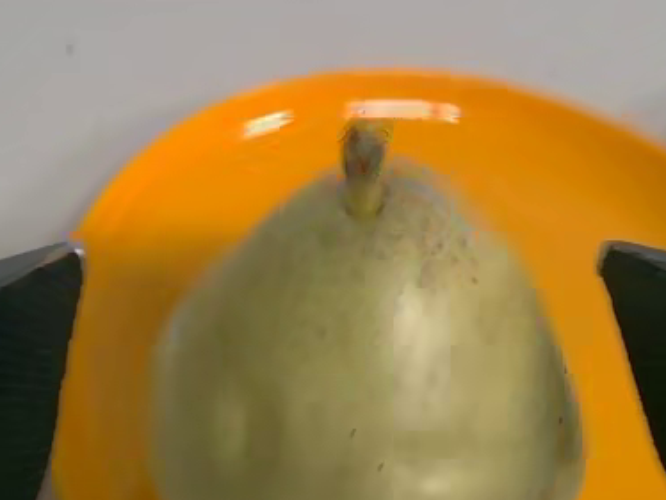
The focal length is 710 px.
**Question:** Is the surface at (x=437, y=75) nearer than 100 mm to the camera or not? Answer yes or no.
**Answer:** No.

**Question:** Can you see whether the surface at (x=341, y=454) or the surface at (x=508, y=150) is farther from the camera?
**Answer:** surface at (x=508, y=150)

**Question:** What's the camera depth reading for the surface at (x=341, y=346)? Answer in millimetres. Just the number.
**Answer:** 85

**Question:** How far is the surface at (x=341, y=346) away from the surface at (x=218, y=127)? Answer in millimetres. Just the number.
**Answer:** 141

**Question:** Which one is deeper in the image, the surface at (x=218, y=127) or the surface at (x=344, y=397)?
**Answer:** surface at (x=218, y=127)

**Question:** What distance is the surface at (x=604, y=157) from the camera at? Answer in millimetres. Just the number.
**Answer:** 234

